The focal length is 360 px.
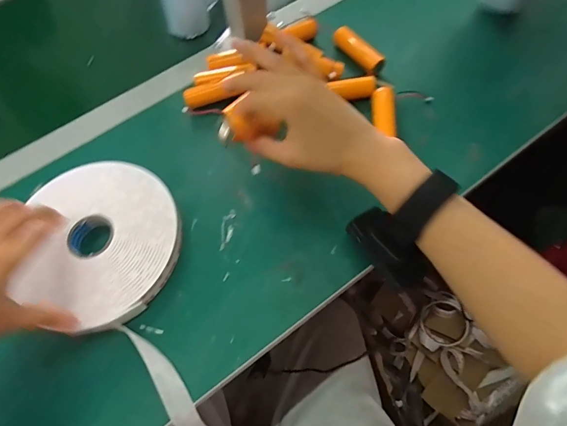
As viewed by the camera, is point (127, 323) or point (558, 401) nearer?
point (558, 401)

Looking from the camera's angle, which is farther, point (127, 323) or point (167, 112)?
point (167, 112)

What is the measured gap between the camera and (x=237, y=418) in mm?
622

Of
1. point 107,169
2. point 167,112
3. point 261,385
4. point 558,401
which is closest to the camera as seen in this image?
point 558,401

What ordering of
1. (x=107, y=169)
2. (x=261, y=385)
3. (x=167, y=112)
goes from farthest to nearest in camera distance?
(x=261, y=385) → (x=167, y=112) → (x=107, y=169)

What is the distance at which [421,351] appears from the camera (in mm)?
758

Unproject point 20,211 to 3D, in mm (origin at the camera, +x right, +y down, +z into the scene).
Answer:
(-210, -1, 281)

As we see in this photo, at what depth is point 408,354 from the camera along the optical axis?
0.749 meters

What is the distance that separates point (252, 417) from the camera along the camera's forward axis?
24.22 inches

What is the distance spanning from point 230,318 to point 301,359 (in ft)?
1.077

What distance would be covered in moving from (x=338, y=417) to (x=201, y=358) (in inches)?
10.96

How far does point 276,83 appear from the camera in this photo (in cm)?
27.8

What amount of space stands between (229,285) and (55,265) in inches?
6.08

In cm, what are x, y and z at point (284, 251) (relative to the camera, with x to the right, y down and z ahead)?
(0.1, 3.5, 33.9)

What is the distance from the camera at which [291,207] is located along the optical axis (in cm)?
35.4

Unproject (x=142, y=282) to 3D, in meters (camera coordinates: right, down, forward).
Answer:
(-0.121, 0.059, 0.307)

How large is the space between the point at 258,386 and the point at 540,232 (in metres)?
0.670

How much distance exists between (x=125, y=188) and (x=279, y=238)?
6.21 inches

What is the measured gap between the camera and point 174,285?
32.8cm

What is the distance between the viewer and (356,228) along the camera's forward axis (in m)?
0.309

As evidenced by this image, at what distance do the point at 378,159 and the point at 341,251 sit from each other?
0.325 feet

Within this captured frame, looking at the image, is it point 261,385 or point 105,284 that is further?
point 261,385

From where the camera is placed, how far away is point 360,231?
1.005 ft
